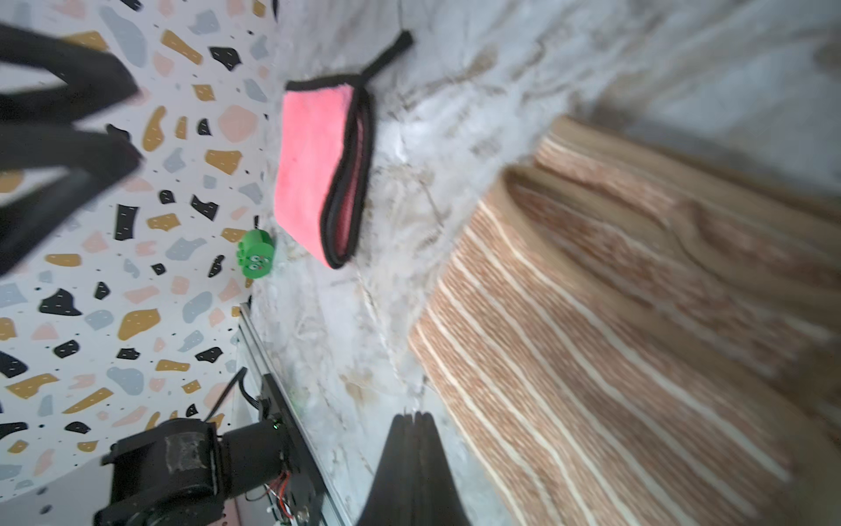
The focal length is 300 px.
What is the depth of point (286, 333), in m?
0.382
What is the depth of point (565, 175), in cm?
11.4
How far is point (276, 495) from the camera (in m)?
0.351
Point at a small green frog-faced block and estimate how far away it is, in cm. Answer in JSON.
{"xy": [255, 253], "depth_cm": 41.0}
